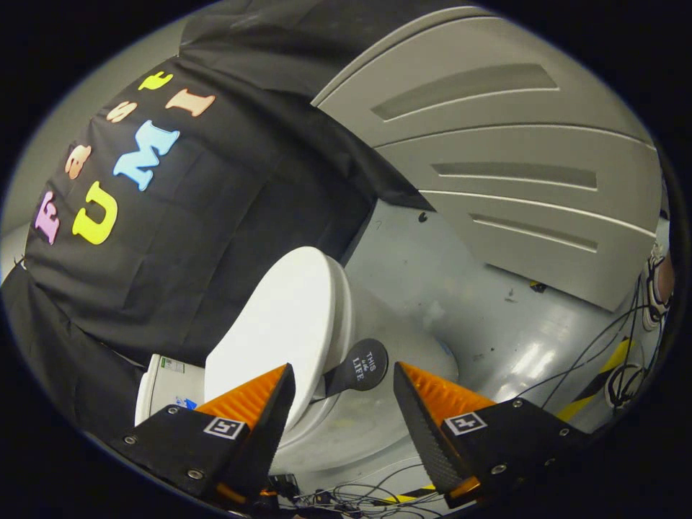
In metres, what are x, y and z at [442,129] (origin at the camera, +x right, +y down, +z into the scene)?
(0.104, -0.163, 0.203)

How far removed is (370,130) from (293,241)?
2.959 feet

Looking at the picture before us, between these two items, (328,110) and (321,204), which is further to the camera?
(321,204)

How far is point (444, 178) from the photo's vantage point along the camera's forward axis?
0.302m

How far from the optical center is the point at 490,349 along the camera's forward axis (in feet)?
1.505

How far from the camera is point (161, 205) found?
819 millimetres

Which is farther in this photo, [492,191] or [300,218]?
[300,218]

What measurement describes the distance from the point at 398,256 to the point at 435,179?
599 mm

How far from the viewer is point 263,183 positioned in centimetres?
103.0

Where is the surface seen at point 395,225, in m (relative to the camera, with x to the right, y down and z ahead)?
(0.216, -0.174, 1.014)

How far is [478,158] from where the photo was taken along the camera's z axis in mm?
214

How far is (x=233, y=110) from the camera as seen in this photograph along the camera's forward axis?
0.884m

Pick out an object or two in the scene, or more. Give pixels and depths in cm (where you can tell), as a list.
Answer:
- white tank (163,386)
- grey panelled door (512,187): 21.5 cm
- black cloth wall (202,238): 93.2 cm
- toilet bowl (325,432)
- toilet lid (278,325)

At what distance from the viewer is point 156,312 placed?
2.710 feet

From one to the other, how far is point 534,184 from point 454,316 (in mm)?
504

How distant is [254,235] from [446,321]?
2.947ft

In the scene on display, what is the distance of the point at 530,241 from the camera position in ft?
0.912

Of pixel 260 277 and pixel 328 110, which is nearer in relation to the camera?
pixel 328 110
